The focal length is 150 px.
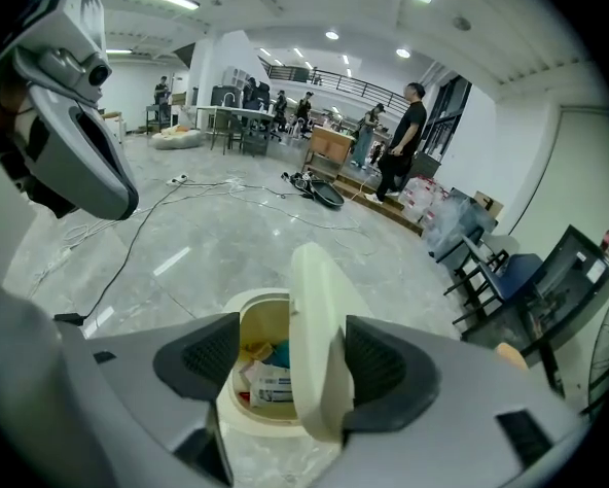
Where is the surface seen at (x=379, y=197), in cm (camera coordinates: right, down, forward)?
(108.2, -66.9, 209.2)

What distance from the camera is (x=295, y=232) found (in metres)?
1.10

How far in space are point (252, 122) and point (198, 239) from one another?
9.468ft

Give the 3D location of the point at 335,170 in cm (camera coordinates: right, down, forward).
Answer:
(53.7, -122.8, 244.2)

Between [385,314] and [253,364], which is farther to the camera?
[385,314]

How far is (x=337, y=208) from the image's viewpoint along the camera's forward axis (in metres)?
1.69

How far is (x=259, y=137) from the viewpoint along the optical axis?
2.58 m

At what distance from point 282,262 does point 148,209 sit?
1.04m

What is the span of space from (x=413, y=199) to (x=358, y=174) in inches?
39.87

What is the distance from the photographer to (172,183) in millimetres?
1054

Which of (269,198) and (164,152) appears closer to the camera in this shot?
(269,198)

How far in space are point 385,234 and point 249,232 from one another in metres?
1.38

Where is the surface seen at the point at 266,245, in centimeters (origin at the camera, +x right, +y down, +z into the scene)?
(-22.6, 1.0, 91.3)

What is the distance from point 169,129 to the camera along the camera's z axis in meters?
1.82

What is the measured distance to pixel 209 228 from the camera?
2.824 ft

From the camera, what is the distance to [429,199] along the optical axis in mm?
1820

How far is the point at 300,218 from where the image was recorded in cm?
126.8

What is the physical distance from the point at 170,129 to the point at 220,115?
1.12 metres

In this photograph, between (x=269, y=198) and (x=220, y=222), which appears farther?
(x=269, y=198)

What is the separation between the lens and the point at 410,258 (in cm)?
137.1

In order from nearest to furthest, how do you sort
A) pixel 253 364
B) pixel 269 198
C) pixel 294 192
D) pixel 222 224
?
pixel 253 364
pixel 222 224
pixel 269 198
pixel 294 192

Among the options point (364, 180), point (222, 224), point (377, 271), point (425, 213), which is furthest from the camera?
point (364, 180)

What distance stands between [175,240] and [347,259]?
107.6cm
